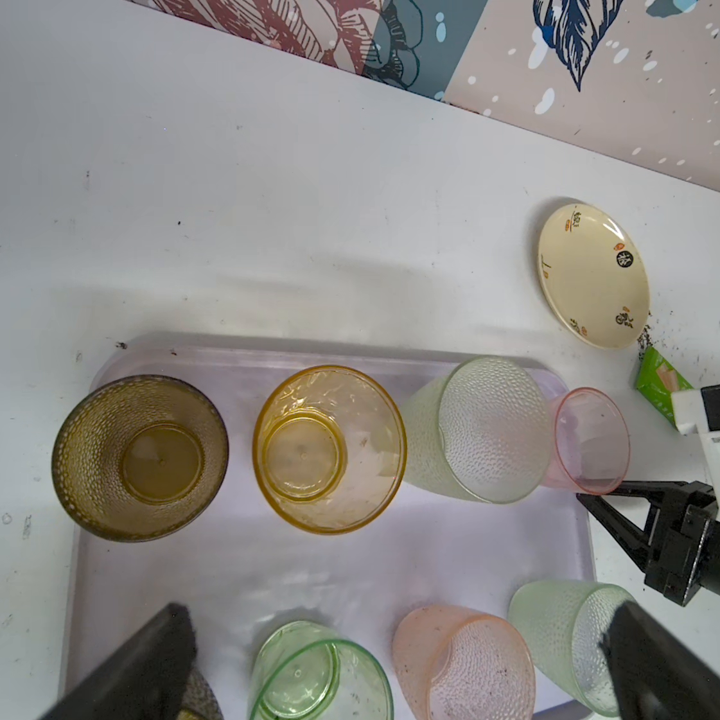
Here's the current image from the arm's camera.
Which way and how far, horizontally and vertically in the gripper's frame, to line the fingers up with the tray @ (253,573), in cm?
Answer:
9.3 cm left, 14.9 cm down
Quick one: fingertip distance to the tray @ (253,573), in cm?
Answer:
22.4 cm
